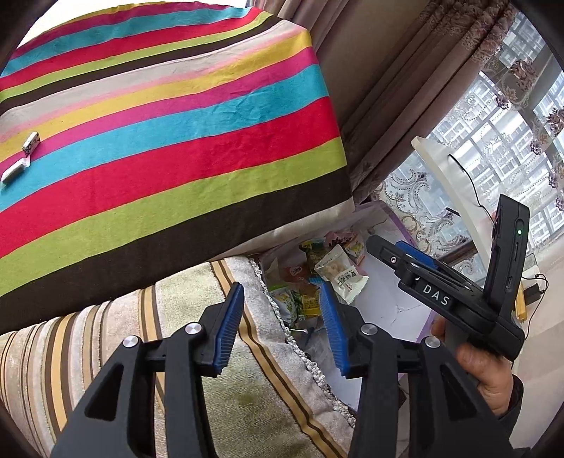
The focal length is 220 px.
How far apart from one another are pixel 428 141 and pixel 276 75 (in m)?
0.373

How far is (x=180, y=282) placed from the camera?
156 millimetres

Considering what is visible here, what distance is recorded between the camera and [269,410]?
3.86 inches

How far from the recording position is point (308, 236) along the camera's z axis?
0.331m

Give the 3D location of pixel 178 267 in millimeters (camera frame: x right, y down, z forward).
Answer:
(-92, 29, 174)

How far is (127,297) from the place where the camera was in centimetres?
13.6

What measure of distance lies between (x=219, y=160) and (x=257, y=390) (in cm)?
24.0

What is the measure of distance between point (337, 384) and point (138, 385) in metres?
0.352

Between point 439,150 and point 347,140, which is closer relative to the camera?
point 439,150

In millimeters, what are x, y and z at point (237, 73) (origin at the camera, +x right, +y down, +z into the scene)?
(-77, -273, 288)

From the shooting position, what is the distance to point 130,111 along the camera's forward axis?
219 millimetres

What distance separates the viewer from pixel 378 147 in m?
0.699

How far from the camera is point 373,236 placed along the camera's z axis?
0.191 meters

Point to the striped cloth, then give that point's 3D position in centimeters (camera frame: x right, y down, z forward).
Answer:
[158,123], at (-16.8, -15.1, 23.1)

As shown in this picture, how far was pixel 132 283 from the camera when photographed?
150 mm

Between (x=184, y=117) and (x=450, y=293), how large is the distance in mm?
352

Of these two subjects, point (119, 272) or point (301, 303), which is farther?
point (301, 303)

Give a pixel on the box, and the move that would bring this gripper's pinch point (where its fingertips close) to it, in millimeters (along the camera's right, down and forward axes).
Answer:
(384, 282), offset (231, 74, 318)

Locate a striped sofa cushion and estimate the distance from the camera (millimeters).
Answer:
(247, 388), 104 millimeters

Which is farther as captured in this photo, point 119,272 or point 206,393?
point 119,272
